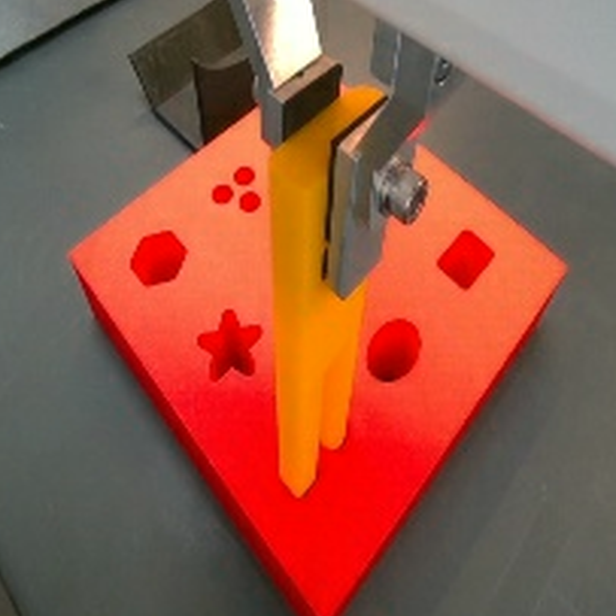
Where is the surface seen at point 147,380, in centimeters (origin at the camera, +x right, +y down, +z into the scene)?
(-9.8, 3.3, 28.6)

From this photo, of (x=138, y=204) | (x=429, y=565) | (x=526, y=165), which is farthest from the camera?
(x=526, y=165)

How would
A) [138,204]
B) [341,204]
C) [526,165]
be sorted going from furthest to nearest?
[526,165]
[138,204]
[341,204]

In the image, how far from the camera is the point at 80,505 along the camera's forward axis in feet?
0.911

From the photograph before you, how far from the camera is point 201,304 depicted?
286mm

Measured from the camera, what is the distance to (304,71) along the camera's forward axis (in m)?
0.125

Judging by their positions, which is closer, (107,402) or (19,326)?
(107,402)

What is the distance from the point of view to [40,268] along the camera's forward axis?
0.357 meters

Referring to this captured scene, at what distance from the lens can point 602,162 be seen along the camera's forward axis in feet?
1.414

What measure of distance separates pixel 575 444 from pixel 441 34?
0.297m

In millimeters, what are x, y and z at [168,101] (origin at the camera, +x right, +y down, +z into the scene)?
(-130, -144, 444)

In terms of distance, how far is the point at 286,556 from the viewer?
22.3 cm

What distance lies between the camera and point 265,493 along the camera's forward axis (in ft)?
0.776

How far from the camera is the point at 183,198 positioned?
32.5 cm

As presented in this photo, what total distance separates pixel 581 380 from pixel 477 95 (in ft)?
0.782

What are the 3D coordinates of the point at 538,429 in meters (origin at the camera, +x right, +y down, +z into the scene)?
(0.151, 0.060, 0.311)

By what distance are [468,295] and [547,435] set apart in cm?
9.0

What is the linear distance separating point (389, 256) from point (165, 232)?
14.7 centimetres

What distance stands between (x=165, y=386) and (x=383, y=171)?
0.612 ft

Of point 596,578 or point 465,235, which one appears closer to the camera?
point 596,578

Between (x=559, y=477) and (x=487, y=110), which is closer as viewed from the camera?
(x=559, y=477)

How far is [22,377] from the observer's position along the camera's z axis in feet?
1.032

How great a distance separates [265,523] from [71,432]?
0.150m
